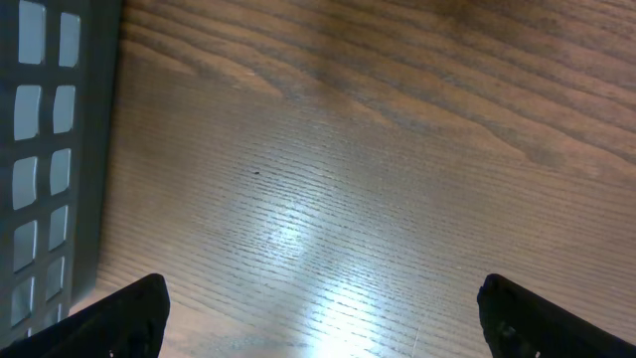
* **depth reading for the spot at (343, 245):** 23.2 cm
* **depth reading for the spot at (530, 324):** 7.1 cm
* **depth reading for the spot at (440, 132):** 20.6 cm
